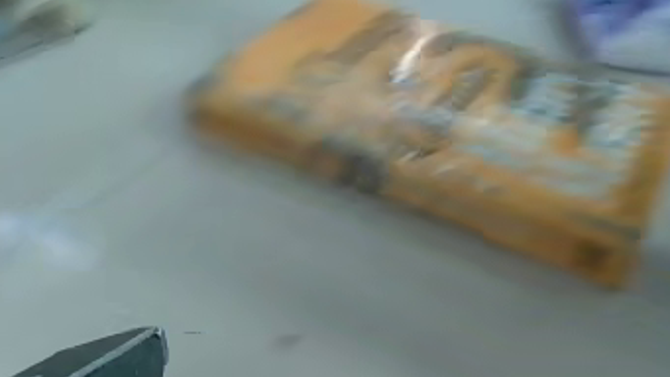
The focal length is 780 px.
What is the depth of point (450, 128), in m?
0.358
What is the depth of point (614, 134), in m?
0.372
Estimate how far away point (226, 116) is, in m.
0.363
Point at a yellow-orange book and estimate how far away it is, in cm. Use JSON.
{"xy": [547, 160], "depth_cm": 34.7}
